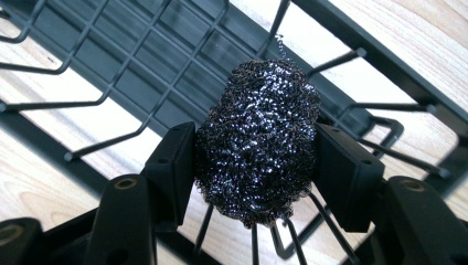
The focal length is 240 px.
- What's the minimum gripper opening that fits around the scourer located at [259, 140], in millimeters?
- Approx. 42 mm.
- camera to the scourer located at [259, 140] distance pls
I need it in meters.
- Approx. 0.072 m.
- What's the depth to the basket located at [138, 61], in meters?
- Approx. 0.147 m.
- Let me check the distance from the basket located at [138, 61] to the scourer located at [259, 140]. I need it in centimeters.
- Approx. 11.0 cm.
